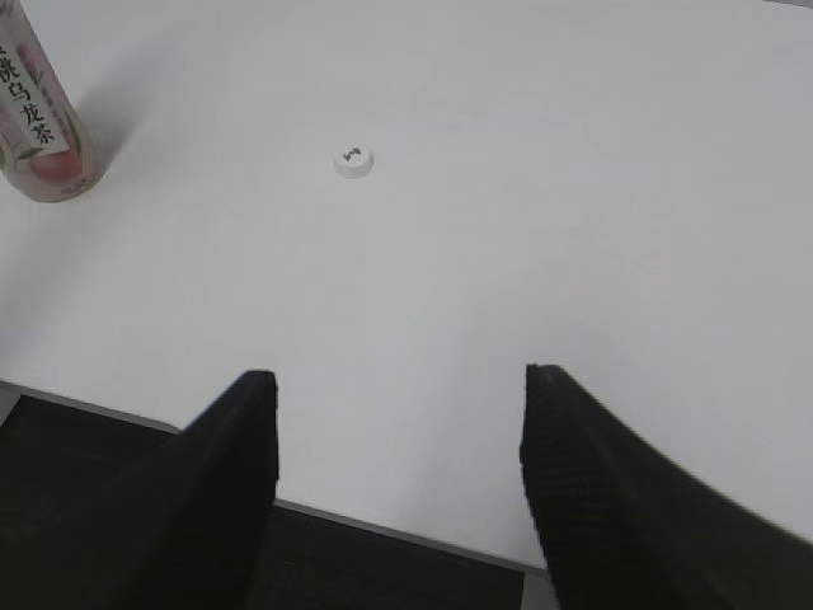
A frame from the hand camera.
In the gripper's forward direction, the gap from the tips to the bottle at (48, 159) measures 33cm.
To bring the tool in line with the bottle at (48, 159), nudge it left.
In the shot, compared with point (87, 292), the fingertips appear lower.
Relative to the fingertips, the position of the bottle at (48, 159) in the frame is higher.
